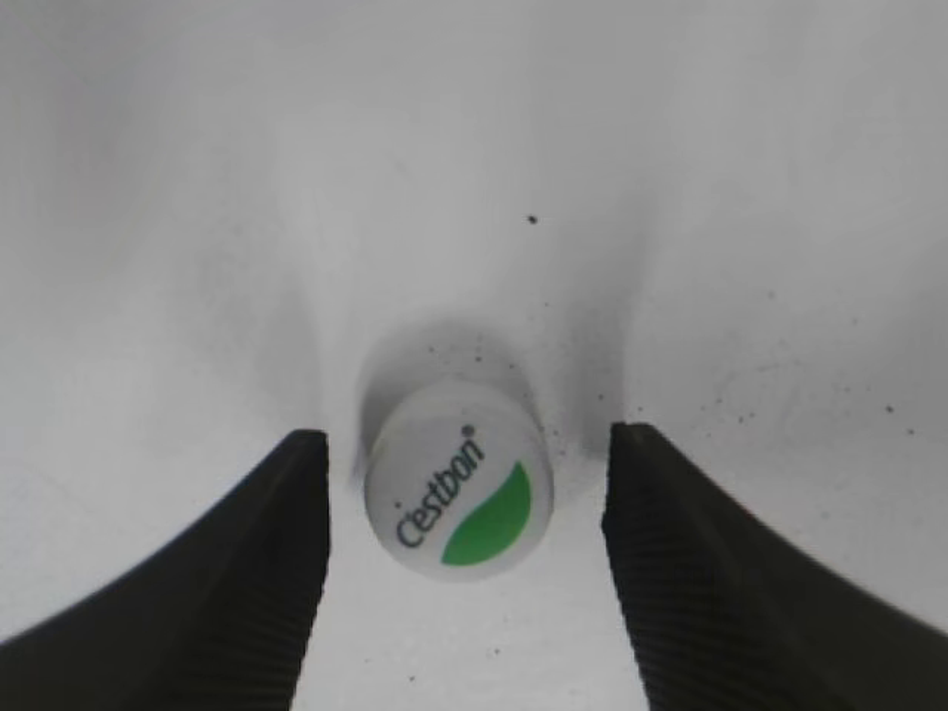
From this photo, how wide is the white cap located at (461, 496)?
0.029m
